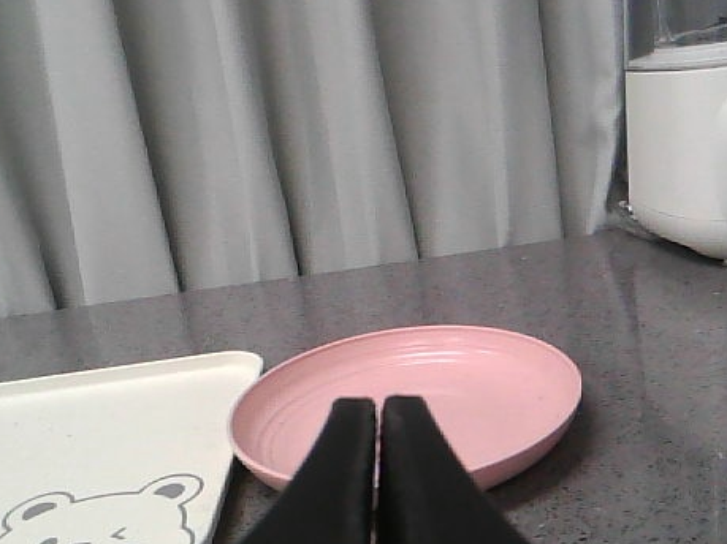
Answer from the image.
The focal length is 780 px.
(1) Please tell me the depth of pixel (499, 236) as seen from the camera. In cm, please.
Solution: 83
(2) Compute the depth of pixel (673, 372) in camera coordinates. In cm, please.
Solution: 48
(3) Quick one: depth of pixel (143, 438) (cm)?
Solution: 49
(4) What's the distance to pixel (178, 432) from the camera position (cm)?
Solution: 49
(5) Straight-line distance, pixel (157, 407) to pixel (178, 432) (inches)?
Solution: 2
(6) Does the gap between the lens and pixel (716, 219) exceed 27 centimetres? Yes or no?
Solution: yes
